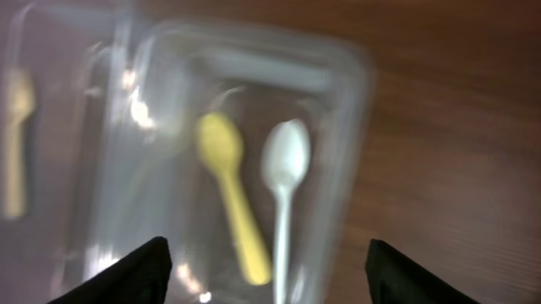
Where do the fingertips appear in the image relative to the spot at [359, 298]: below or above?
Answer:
above
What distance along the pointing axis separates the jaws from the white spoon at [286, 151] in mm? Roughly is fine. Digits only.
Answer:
149
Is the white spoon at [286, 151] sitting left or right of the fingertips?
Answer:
right
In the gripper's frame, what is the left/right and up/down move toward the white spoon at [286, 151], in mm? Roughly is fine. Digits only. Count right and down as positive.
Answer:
[15, 30]
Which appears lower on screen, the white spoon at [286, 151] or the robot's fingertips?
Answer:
the robot's fingertips
